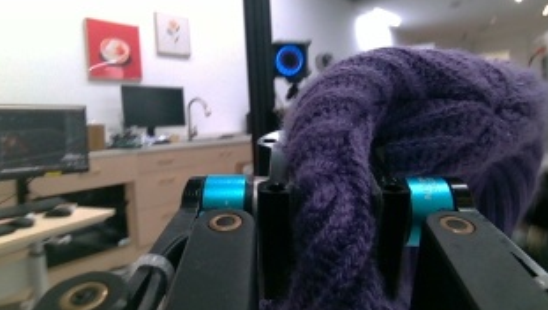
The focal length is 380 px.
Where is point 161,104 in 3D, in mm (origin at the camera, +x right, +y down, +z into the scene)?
(-1029, -461, 3510)

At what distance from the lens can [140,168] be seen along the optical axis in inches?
114.46

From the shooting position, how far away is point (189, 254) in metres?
0.065

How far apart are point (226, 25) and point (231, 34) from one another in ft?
0.373

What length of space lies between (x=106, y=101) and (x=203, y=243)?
11.571ft

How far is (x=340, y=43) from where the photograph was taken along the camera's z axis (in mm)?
6156

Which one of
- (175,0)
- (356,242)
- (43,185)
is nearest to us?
(356,242)

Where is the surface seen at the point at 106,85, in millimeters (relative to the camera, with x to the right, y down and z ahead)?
(-1426, -595, 3267)

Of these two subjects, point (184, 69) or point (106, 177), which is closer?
point (106, 177)

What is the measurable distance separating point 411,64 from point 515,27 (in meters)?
6.616

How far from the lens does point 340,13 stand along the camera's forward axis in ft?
20.195

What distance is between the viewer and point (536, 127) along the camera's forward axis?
0.334 feet

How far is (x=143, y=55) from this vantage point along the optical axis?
11.580 ft

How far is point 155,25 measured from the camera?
3.623 m

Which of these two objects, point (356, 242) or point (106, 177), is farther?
point (106, 177)

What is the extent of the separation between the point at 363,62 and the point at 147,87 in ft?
11.720

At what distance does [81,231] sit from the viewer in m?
2.613

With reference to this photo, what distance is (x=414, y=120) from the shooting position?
97 millimetres

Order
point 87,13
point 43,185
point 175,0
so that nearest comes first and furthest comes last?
point 43,185
point 87,13
point 175,0

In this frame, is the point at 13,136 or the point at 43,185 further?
the point at 43,185

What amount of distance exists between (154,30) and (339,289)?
153.84 inches

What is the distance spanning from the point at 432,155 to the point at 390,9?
22.600 feet

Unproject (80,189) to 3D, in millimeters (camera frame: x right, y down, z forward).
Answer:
(-1271, 225, 2530)
